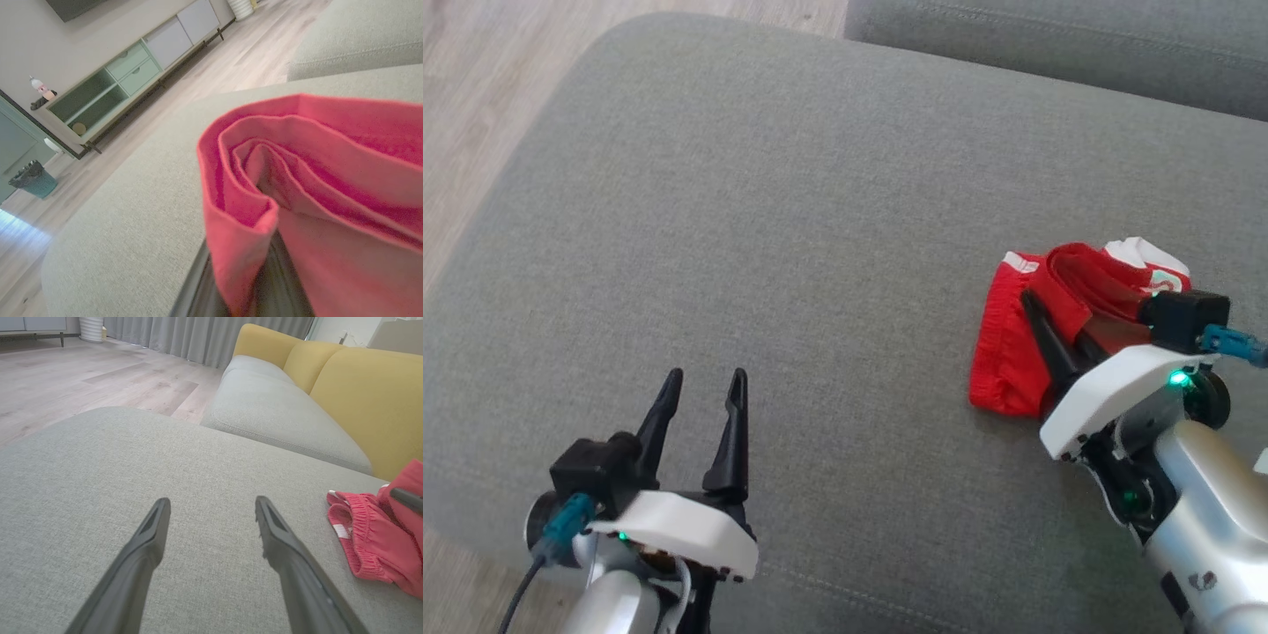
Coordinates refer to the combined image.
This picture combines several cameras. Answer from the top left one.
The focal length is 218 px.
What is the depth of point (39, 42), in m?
1.57
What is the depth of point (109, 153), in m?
1.72
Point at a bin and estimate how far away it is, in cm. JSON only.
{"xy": [33, 178], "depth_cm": 160.0}
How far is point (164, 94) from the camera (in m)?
2.17
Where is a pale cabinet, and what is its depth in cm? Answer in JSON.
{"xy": [113, 82], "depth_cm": 185.2}
